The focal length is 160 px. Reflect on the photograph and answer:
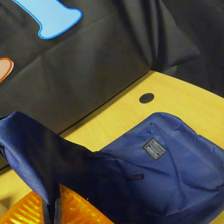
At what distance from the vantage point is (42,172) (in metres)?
0.113

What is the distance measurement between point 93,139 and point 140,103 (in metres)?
0.214

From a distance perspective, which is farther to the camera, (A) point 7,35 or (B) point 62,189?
(A) point 7,35

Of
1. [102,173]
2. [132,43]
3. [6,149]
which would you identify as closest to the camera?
[6,149]

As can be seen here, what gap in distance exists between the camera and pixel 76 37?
0.453 m

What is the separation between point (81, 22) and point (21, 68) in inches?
10.13

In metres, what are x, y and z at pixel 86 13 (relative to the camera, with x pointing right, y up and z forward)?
(-0.048, 0.369, 0.436)

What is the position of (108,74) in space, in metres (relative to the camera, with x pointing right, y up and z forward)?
(-0.006, 0.153, 0.569)

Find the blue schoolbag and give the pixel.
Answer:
(173, 174)

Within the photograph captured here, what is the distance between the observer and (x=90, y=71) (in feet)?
1.726

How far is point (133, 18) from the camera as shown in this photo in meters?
0.510

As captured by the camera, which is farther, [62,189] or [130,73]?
[130,73]

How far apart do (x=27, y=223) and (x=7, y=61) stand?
462 mm

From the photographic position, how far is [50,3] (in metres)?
0.368

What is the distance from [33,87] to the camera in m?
0.439

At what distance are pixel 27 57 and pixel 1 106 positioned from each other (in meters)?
0.192

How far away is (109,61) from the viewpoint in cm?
54.7

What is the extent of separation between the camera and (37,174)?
105 mm
